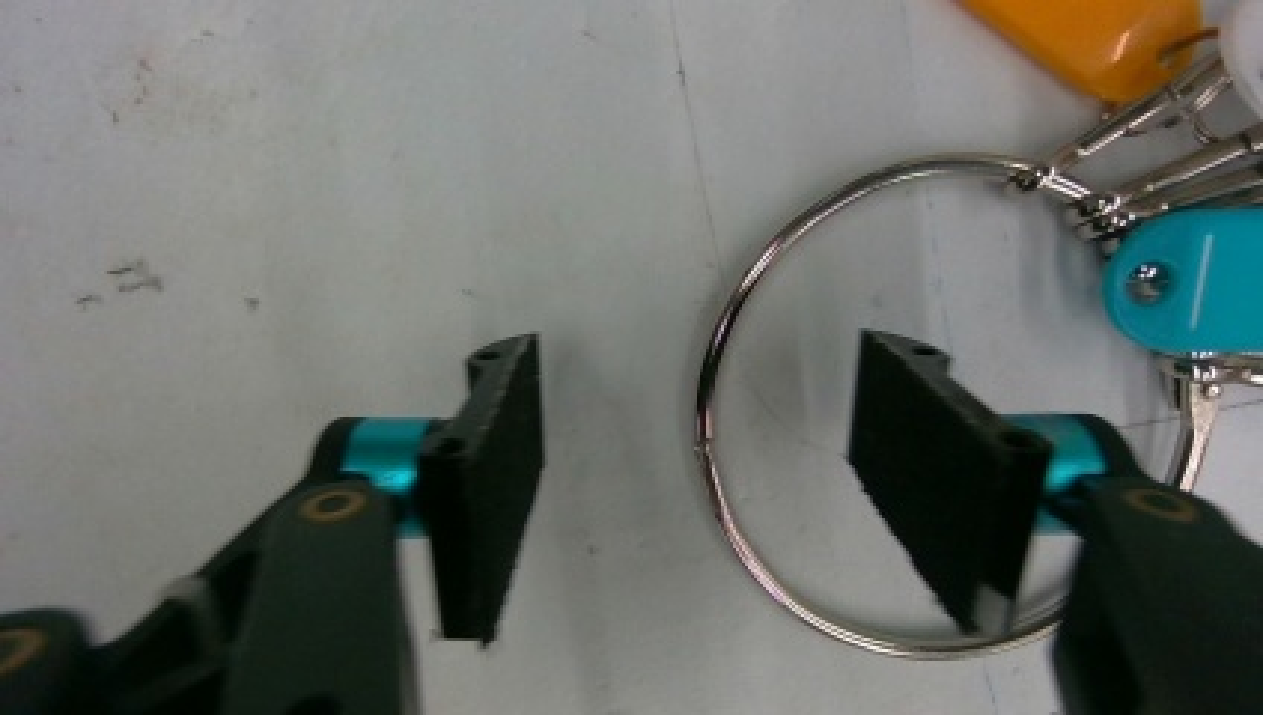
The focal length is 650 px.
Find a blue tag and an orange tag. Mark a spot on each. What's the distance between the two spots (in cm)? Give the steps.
Blue tag: pixel (1192, 281), depth ~ 9.5 cm
Orange tag: pixel (1085, 37), depth ~ 9.7 cm
Offset across the image ~ 4.0 cm
Depth offset = 9.7 - 9.5 = 0.2 cm
Total distance = sqrt(offset across the image**2 + depth offset**2) = sqrt(4.0**2 + 0.2**2) = 4.0 cm
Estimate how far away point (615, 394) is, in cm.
11.2
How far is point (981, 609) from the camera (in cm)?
6.7
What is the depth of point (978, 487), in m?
0.065
